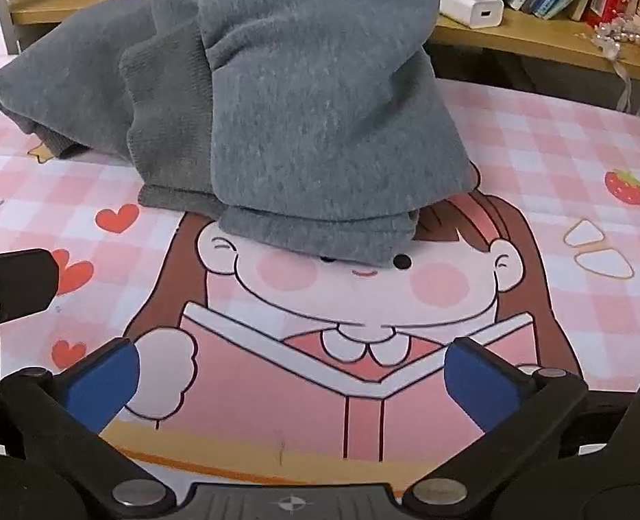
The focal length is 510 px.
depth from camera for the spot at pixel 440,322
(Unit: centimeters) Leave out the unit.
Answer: 22.7
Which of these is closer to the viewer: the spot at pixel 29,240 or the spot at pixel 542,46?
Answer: spot at pixel 29,240
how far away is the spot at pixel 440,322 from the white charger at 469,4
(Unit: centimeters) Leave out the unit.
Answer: 28.6
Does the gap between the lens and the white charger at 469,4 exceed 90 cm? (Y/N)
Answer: N
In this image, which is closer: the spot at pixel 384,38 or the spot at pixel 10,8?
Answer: spot at pixel 384,38
